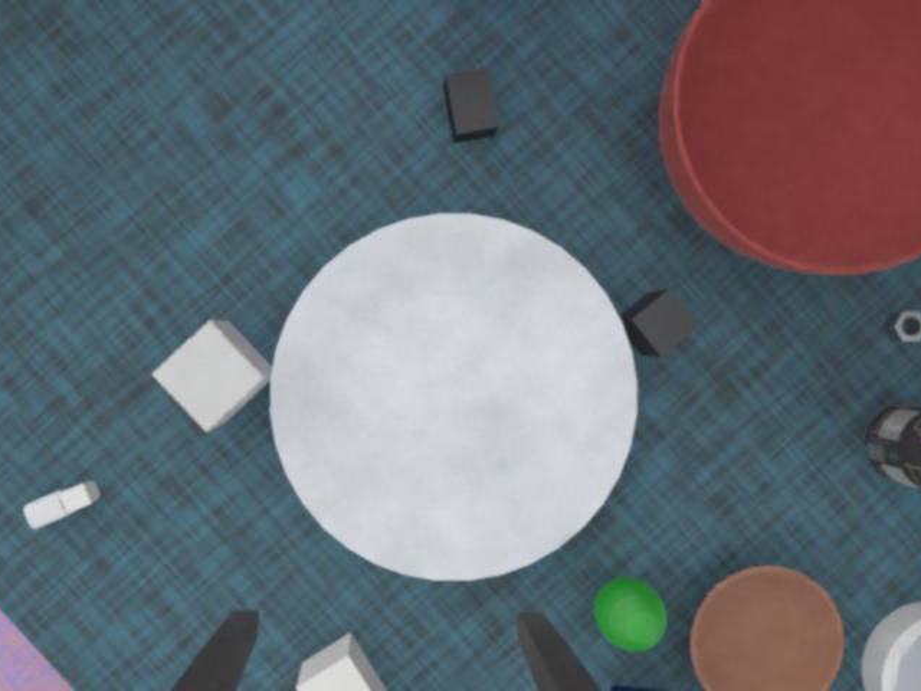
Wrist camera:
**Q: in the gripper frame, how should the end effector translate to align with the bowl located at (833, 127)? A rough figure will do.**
Right by 11 inches, up by 8 inches

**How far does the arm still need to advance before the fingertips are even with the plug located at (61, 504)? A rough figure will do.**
9 inches

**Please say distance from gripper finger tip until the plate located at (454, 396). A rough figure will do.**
10 inches

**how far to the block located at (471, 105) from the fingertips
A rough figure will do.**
13 inches

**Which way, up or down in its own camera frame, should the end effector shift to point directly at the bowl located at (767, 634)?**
Down

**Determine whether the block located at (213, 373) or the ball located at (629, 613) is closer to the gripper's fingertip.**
The block

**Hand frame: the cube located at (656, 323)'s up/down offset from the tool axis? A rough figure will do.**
Up by 3 inches

